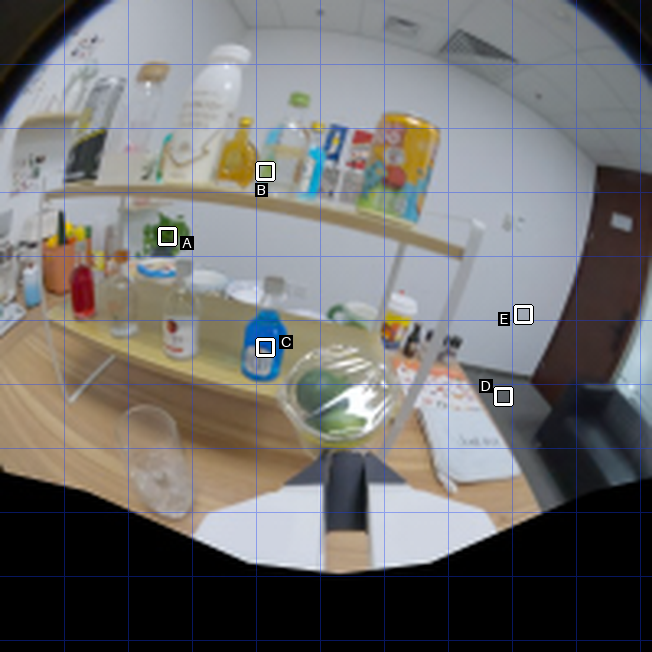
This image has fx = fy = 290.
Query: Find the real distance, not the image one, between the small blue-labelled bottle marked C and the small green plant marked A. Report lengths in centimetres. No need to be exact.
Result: 139 cm.
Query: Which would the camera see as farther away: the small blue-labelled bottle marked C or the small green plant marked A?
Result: The small green plant.
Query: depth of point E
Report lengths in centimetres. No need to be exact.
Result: 217 cm.
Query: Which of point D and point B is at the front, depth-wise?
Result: Point B.
